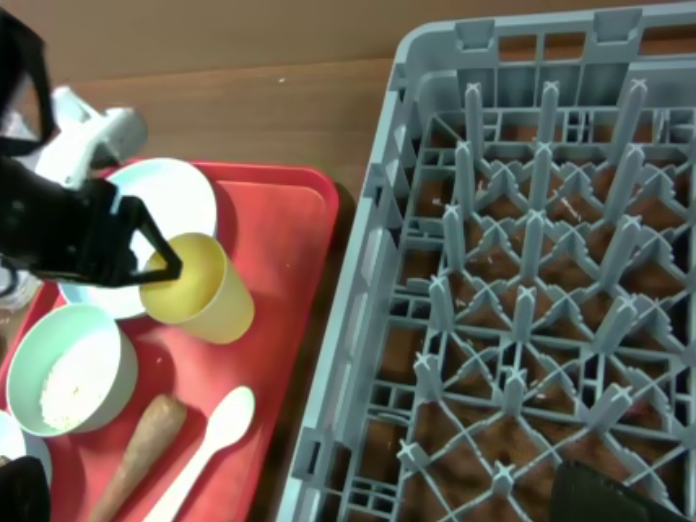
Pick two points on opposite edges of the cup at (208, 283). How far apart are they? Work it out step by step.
Real size ≈ 6.4 cm
Edges: (181, 328), (226, 257)
Apparent size = √((226 - 181)² + (328 - 257)²) = 84 px
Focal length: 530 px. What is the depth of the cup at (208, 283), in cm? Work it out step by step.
Distance from the camera = focal length × real size / apparent size = 530 × 6.4 / 84 = 40.4 cm
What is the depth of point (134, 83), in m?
0.669
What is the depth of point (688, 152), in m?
0.389
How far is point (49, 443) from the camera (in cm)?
48.0
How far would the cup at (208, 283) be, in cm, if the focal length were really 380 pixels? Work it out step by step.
Distance from the camera = focal length × real size / apparent size = 380 × 6.4 / 84 = 29.0 cm
